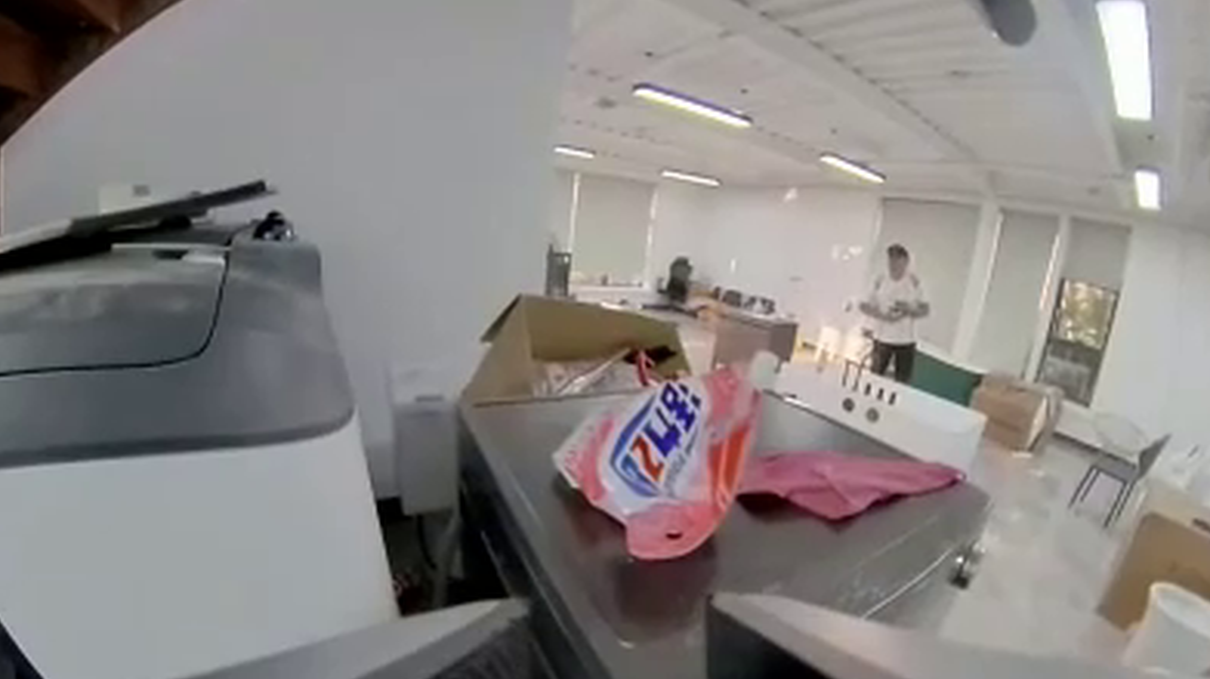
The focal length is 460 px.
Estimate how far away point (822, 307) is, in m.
4.93
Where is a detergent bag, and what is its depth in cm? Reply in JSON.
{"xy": [659, 458], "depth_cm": 41.4}
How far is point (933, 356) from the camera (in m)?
4.75
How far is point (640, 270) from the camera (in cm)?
542.3
